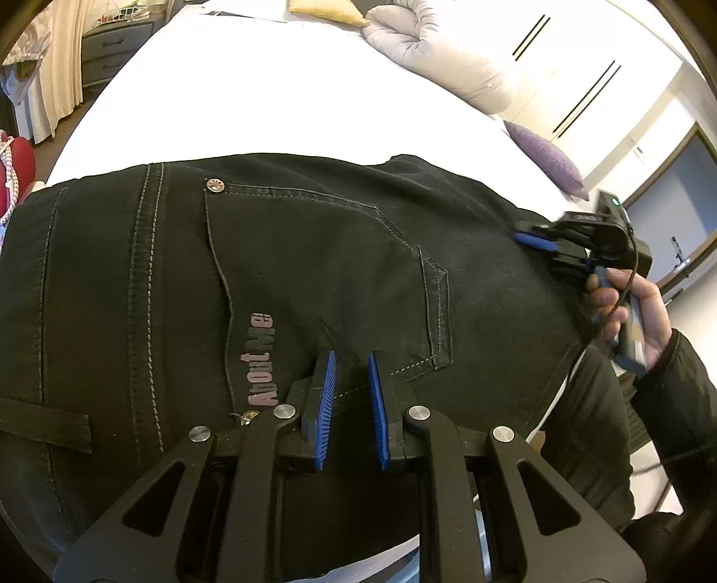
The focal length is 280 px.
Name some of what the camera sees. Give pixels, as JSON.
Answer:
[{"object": "rolled white duvet", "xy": [439, 53]}, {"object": "purple pillow", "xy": [546, 158]}, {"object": "bed", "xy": [269, 103]}]

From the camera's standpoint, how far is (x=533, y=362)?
174 mm

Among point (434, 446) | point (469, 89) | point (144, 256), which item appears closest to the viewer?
point (434, 446)

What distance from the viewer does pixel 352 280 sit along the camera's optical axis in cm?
15.1

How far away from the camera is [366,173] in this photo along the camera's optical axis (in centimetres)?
19.1

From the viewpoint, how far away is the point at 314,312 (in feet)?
0.426

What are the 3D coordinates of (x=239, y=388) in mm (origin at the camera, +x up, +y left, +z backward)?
(-36, 46, -97)

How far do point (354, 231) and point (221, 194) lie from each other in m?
0.080

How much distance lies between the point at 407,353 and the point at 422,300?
0.037 metres

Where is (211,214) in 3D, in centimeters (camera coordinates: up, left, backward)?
(4.0, 7.2, -12.0)

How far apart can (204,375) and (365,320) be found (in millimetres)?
83

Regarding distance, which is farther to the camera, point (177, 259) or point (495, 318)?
point (495, 318)

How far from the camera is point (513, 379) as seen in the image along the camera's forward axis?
16.4 centimetres

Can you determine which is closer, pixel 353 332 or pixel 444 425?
pixel 444 425

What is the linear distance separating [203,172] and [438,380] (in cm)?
17.6

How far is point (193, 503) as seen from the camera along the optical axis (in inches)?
1.62

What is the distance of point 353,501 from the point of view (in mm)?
97

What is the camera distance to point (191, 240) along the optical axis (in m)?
0.111
